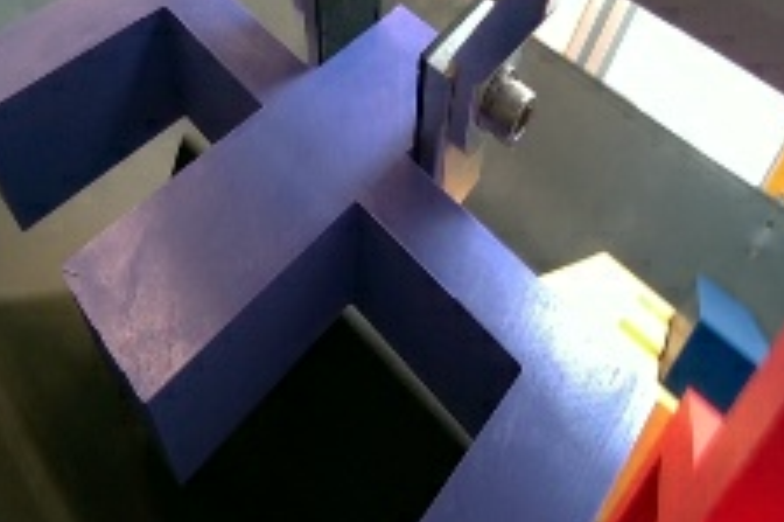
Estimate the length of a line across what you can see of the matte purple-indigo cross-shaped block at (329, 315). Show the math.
Real size: about 9.6 cm
Endpoints: (150, 425), (479, 225)
Apparent size = sqrt((479 - 150)^2 + (425 - 225)^2) = 385 px
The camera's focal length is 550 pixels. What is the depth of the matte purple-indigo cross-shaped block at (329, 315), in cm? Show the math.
Depth = focal length * real size / apparent size = 550 * 9.6 / 385 = 13.7 cm
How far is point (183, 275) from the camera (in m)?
0.143
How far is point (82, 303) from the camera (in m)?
0.138
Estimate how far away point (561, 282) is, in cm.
27.8
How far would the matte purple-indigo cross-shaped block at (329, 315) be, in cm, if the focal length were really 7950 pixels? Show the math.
Depth = focal length * real size / apparent size = 7950 * 9.6 / 385 = 198.2 cm
